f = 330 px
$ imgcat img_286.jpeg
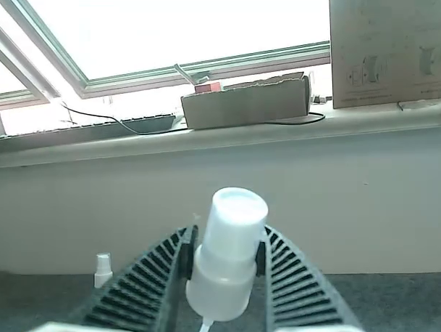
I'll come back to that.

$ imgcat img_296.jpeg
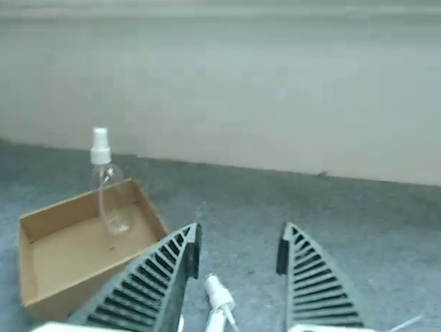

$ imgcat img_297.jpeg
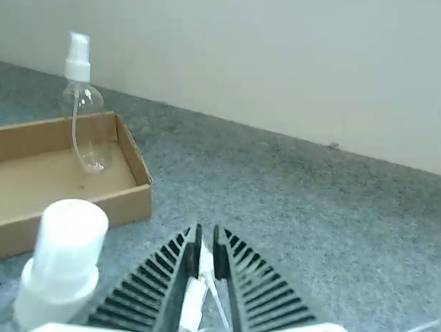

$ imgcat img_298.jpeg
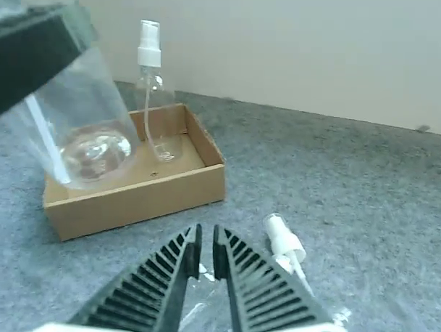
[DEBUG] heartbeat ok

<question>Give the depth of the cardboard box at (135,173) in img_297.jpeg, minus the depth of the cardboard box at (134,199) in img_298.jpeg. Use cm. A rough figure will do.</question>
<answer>9</answer>
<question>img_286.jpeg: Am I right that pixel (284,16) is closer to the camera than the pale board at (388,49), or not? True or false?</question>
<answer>False.</answer>
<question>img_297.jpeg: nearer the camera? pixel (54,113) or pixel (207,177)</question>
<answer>pixel (207,177)</answer>
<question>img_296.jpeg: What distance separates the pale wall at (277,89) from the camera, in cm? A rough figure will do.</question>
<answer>47</answer>
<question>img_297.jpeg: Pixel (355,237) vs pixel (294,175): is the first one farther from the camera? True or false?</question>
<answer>False.</answer>
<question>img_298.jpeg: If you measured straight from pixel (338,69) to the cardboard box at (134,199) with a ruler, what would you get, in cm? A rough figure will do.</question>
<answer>30</answer>
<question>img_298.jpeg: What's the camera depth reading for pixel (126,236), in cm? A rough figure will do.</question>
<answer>29</answer>
